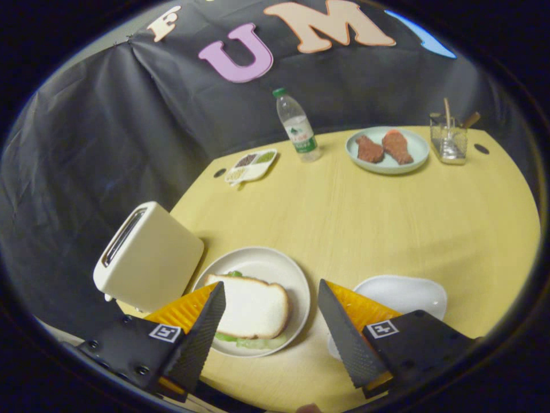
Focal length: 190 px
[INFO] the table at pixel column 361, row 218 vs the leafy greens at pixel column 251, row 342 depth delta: 0.105 meters
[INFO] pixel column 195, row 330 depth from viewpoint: 0.070 meters
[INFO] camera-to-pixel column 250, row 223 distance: 0.391 meters
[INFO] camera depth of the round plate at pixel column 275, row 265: 0.277 meters
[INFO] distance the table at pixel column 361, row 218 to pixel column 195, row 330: 0.295 meters
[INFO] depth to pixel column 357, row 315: 0.084 meters
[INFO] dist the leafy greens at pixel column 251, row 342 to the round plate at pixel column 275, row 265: 0.141 meters
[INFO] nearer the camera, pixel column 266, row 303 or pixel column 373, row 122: Pixel column 266, row 303
